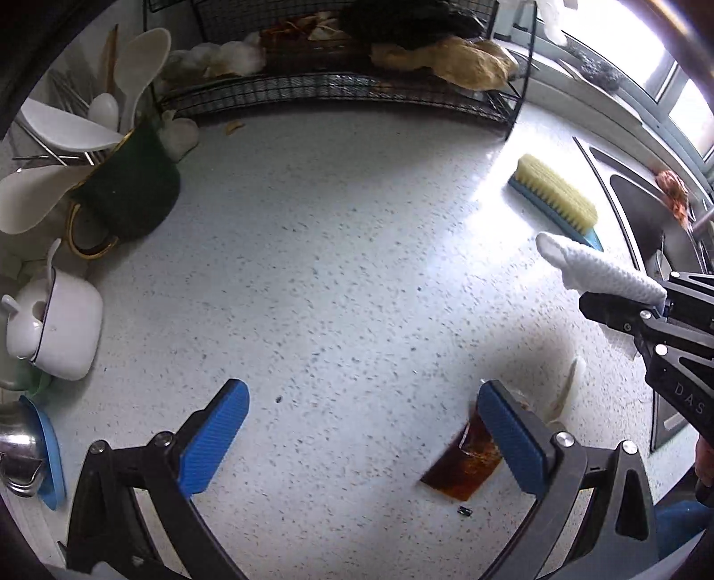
Query: How far into the scene is the brown sauce sachet at column 464, row 464, counting from the camera?
A. 128mm
B. 71mm
Result: A.
Query: What's the z-distance of the speckled tabletop at column 339, row 268 from the camera?
A. 171mm
B. 100mm
Result: A.
Query: Tell me the distance from the viewpoint to the spot at column 236, row 203.
A. 129mm
B. 190mm
Result: B.
